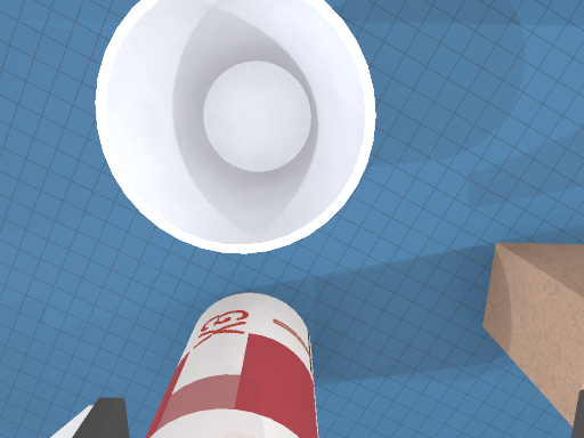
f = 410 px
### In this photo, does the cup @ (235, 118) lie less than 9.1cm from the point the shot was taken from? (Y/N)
N

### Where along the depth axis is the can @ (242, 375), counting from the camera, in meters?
0.150m

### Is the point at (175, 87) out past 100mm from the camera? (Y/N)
Y

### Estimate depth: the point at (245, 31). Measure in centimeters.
15.2cm

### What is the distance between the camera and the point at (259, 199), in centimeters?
16.7cm

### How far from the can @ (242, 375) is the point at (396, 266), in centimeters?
10.7cm

